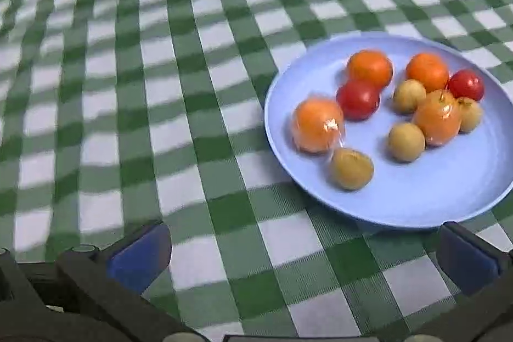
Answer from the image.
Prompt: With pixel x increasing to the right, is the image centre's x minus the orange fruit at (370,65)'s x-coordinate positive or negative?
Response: negative

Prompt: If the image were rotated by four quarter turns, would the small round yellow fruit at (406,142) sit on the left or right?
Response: right

